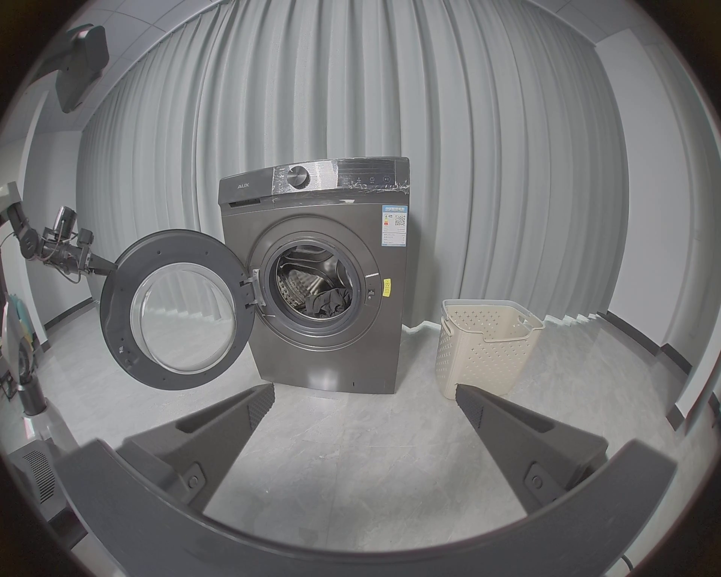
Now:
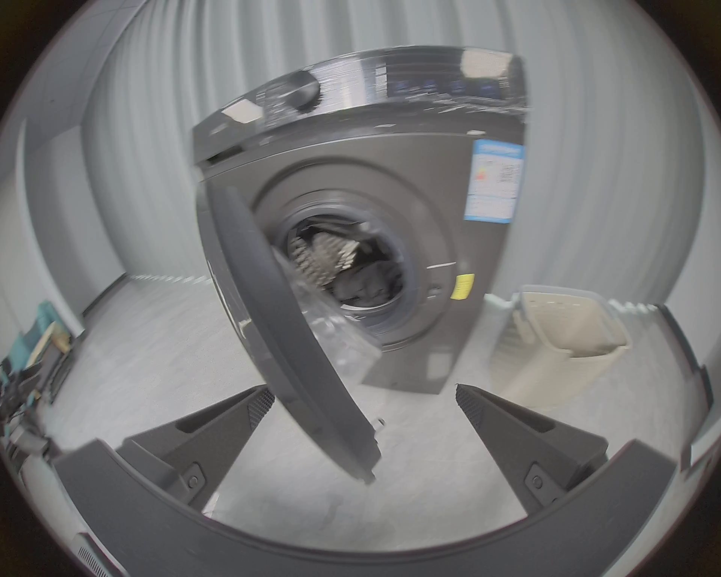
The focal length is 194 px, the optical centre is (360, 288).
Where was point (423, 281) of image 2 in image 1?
[363, 286]
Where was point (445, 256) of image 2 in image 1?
[374, 270]
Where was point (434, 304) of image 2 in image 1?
[372, 303]
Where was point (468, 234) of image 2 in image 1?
[384, 254]
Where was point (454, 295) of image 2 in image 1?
[383, 294]
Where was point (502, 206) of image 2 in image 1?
[399, 237]
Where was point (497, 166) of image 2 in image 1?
[393, 217]
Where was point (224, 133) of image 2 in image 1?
[247, 189]
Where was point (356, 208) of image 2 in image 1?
[321, 242]
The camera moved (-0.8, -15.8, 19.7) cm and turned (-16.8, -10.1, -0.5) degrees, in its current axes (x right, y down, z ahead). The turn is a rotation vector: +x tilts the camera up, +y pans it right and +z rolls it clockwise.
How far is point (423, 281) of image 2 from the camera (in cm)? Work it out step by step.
In image 1: (363, 286)
Lens distortion: small
Corrected for the turn = (363, 286) rotated by (16.8, 10.1, 0.5) degrees = (399, 227)
Parallax in y = 227 − 281 = -54 px
Pixels from centre = 227 − 288 = -61 px
Depth = (focal length × move down − pixels from centre × move ahead) ÷ parallax = (194 × (-15.8) − (-61) × 19.7) ÷ (-54) = (-3065.2 − (-1201.7)) ÷ (-54) = -1863.5 ÷ (-54) = 34.5 cm
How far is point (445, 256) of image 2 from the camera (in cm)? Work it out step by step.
In image 1: (374, 270)
Lens distortion: small
Corrected for the turn = (374, 270) rotated by (16.8, 10.1, 0.5) degrees = (412, 208)
Parallax in y = 208 − 256 = -48 px
Pixels from centre = 208 − 288 = -80 px
Depth = (focal length × move down − pixels from centre × move ahead) ÷ parallax = (194 × (-15.8) − (-80) × 19.7) ÷ (-48) = (-3065.2 − (-1576)) ÷ (-48) = -1489.2 ÷ (-48) = 31.0 cm
